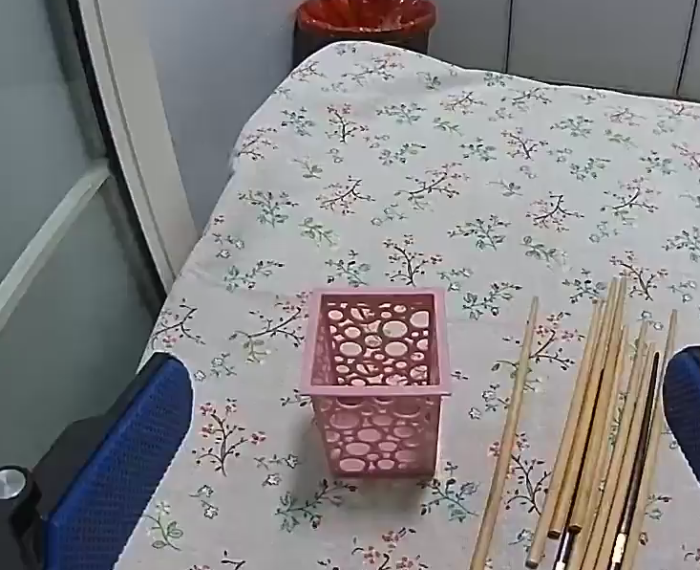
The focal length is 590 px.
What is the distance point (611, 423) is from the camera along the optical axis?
36.2 cm

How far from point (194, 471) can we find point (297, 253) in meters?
0.21

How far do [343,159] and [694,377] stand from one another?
528mm

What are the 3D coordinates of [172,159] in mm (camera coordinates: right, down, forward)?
(-155, -103, 483)

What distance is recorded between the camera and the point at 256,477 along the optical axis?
36.3cm

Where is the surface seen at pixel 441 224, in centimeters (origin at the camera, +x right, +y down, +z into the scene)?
(8.2, -5.4, 52.2)

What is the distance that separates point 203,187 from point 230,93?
0.492ft

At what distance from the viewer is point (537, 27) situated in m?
1.09

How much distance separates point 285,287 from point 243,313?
4.2 centimetres

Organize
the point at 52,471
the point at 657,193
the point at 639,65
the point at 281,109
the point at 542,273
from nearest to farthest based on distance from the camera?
the point at 52,471 → the point at 542,273 → the point at 657,193 → the point at 281,109 → the point at 639,65

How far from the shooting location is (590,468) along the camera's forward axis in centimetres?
33.7

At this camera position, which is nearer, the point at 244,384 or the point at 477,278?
the point at 244,384

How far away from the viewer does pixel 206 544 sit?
0.33 metres

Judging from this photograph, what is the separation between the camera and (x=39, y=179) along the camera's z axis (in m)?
0.34

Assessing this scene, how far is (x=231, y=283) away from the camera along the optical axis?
1.599ft

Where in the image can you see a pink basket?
[377,380]

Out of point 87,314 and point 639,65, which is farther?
point 639,65

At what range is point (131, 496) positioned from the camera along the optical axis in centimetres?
9.1
